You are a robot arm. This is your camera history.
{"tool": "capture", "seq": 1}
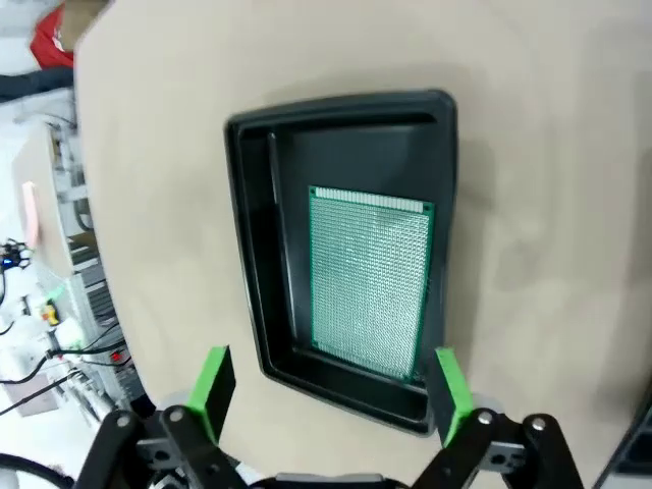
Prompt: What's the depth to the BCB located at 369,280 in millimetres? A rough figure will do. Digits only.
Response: 221

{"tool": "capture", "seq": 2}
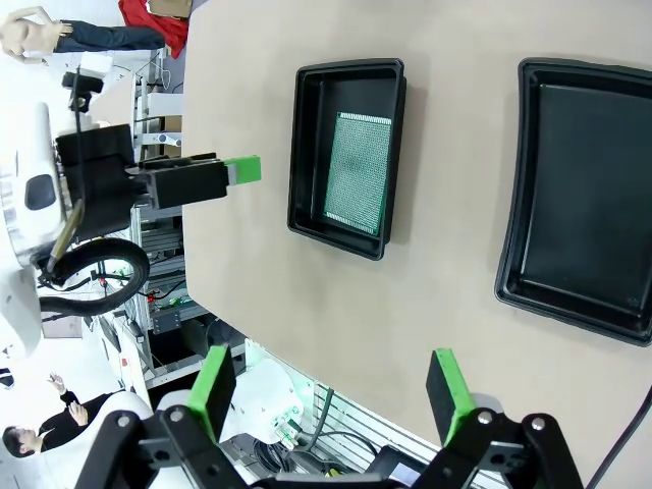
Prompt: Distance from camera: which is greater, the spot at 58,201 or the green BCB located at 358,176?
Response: green BCB located at 358,176

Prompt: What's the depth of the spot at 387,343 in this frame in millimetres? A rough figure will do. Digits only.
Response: 390

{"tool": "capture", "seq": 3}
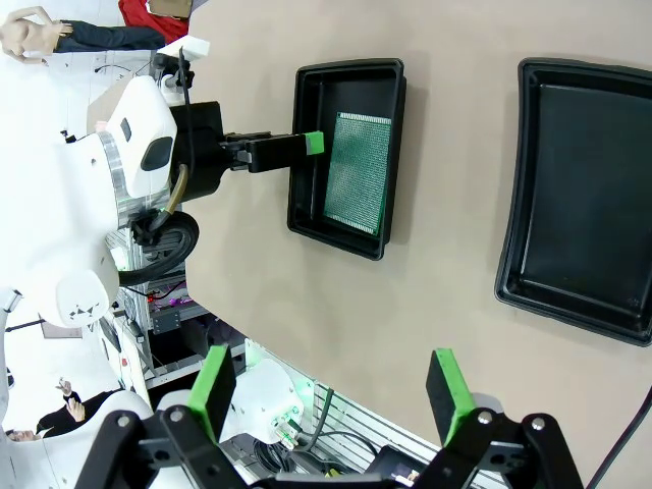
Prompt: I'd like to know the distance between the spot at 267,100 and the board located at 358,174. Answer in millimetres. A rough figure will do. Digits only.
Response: 187

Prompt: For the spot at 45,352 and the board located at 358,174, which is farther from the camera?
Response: spot at 45,352

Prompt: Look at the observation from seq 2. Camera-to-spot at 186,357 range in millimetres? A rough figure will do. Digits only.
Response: 2579

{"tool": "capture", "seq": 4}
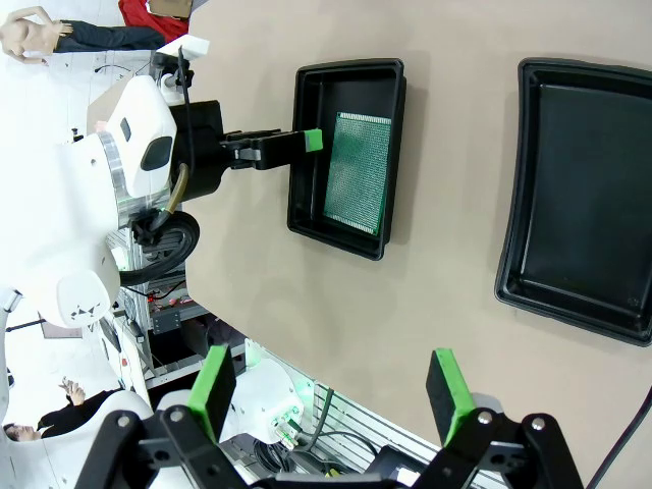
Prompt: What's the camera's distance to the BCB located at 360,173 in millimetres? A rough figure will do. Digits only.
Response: 377

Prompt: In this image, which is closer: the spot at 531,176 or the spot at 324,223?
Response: spot at 531,176

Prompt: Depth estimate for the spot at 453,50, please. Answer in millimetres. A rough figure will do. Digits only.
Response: 280

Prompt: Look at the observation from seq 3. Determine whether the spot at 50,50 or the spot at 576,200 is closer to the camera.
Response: spot at 576,200

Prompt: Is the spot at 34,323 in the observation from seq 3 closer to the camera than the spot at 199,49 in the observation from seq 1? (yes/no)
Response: No.

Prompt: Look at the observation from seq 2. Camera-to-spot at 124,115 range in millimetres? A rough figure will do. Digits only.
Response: 1325

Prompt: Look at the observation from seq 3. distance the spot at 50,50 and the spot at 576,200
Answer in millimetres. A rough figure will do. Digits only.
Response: 2989

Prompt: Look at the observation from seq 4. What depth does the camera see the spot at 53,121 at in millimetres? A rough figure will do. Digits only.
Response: 2165

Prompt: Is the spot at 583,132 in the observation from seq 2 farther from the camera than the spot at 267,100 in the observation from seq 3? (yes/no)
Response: No.

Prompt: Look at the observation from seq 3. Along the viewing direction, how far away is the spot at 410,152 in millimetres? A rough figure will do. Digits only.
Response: 334

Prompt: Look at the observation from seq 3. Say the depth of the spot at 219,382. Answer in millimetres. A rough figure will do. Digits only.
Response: 113

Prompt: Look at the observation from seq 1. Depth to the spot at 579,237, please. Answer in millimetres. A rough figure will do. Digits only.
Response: 146

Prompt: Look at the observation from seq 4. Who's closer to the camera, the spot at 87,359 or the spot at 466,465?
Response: spot at 466,465

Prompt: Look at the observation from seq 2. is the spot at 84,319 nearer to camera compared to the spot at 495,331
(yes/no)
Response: No.

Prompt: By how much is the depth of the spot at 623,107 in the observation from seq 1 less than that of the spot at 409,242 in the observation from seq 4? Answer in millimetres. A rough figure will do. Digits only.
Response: 238

